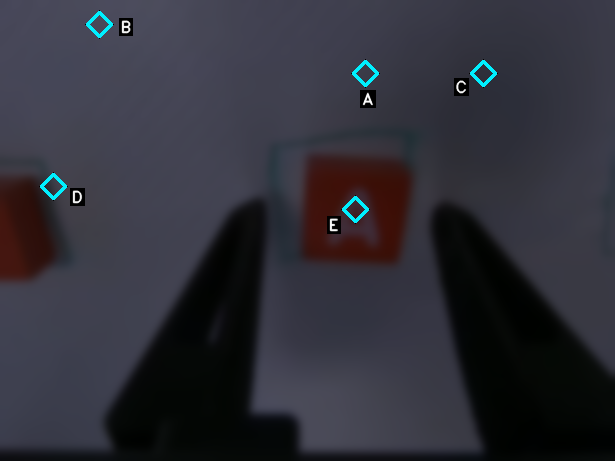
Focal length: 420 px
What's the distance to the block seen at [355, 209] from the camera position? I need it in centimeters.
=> Close to 11.8 cm.
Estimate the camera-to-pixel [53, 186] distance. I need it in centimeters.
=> Estimated at 13.0 cm.
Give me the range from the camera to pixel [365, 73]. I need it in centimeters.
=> Roughly 11.8 cm from the viewpoint.
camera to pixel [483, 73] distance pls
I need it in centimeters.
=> Somewhere near 11.8 cm.
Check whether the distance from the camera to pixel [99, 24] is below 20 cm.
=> yes
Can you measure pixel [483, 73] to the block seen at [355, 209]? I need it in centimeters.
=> It comes to 5.4 cm.
